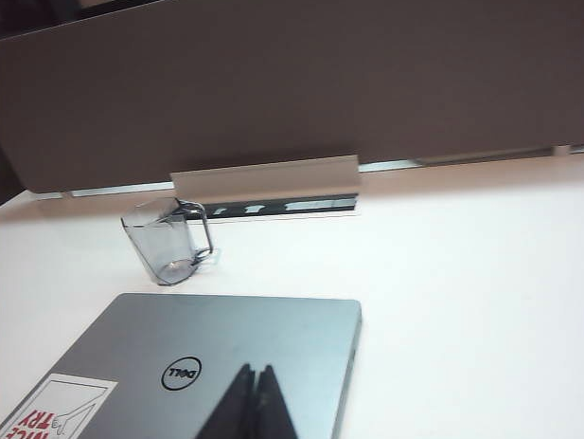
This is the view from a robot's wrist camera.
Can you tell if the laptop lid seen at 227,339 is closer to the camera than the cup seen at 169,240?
yes
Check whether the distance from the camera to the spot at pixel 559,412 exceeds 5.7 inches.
yes
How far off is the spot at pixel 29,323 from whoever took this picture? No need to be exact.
59 centimeters
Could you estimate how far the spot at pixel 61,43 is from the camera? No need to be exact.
77 centimeters
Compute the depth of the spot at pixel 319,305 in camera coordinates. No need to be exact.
47 centimeters
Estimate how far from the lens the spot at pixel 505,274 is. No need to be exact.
48 centimeters
